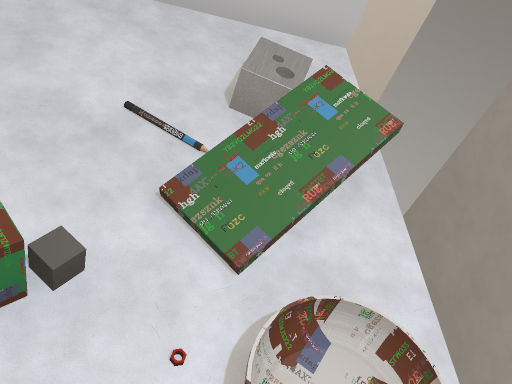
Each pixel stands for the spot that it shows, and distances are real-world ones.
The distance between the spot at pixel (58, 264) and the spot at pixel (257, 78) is 0.28 m.
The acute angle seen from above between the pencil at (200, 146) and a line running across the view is 27 degrees.
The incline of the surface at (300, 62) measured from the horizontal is 0 degrees.
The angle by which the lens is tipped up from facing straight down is 46 degrees.
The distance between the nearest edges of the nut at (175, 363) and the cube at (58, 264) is 0.09 m.
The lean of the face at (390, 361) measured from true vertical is 39 degrees.
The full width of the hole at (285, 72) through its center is 0.02 m.
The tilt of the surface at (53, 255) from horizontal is 0 degrees.
